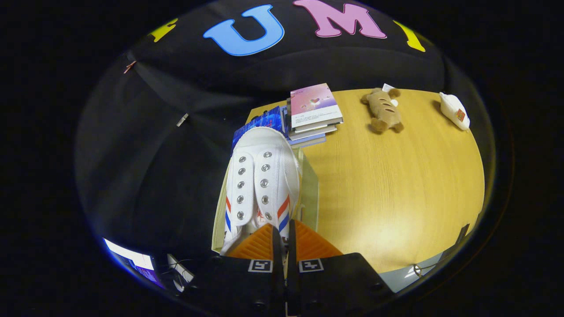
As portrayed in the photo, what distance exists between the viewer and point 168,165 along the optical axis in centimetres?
62.8

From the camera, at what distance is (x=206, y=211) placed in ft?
2.623

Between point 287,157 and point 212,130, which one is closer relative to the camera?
point 287,157

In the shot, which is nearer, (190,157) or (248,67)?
(248,67)

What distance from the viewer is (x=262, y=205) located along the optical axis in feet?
0.421

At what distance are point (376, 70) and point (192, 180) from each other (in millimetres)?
1229

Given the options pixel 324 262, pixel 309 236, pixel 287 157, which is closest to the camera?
pixel 324 262

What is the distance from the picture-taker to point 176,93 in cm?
58.3

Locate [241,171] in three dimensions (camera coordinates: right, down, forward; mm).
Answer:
(-46, 9, 144)

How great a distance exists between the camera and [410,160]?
0.315m

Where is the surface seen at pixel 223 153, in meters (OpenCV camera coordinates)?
(-0.459, -0.091, 0.994)

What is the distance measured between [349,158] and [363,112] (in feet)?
0.786

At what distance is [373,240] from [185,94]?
1157 mm

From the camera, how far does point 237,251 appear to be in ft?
0.270

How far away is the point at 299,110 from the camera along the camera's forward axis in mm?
454

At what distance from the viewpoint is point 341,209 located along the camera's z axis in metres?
0.350

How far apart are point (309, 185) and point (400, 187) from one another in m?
0.266
